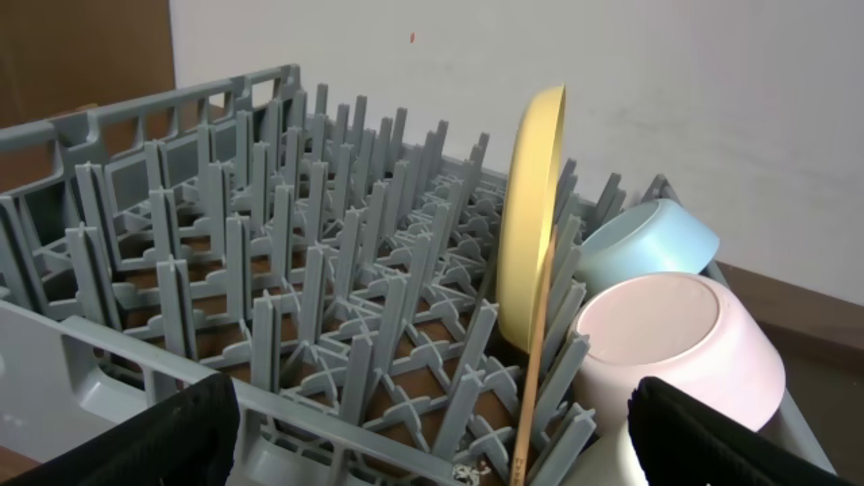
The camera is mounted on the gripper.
Measured against the claw, the chopstick lies right.
